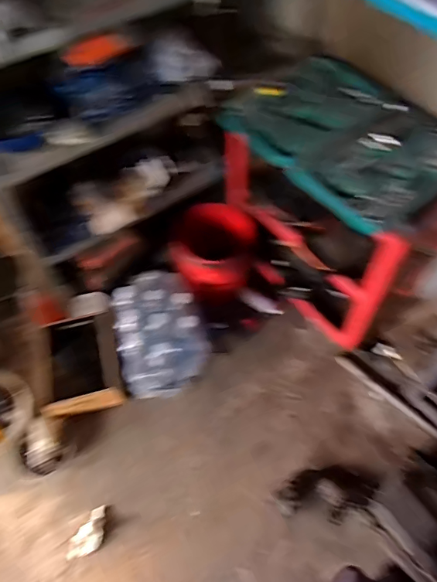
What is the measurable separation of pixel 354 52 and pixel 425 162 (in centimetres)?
52.0

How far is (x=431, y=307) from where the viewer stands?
5.248ft

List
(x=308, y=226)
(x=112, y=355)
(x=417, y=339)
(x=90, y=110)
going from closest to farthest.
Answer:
(x=90, y=110)
(x=308, y=226)
(x=112, y=355)
(x=417, y=339)

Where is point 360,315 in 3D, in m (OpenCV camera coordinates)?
(0.445, 0.077, 1.361)

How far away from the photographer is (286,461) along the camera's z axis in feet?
4.680

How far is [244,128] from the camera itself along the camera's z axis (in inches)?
49.97

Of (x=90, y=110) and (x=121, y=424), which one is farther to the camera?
(x=121, y=424)

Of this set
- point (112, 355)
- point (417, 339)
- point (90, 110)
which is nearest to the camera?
point (90, 110)

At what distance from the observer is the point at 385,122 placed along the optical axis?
125.6 centimetres

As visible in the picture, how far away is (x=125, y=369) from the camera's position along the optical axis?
56.13 inches

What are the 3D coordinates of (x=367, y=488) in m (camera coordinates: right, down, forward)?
(0.426, 0.569, 1.252)

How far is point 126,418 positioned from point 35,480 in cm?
32.4

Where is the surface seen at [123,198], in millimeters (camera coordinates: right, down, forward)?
(-297, -290, 1359)

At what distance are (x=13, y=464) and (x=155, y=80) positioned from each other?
49.45 inches

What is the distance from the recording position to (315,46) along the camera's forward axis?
4.593 ft

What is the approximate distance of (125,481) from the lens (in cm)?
139.3

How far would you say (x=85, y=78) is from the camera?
3.743ft

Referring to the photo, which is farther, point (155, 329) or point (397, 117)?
point (155, 329)

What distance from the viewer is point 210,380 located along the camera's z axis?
1.514 meters

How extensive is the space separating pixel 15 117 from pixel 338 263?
0.982 m

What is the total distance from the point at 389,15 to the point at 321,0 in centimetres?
20.7

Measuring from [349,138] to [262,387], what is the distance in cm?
85.5

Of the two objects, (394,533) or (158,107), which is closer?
(394,533)
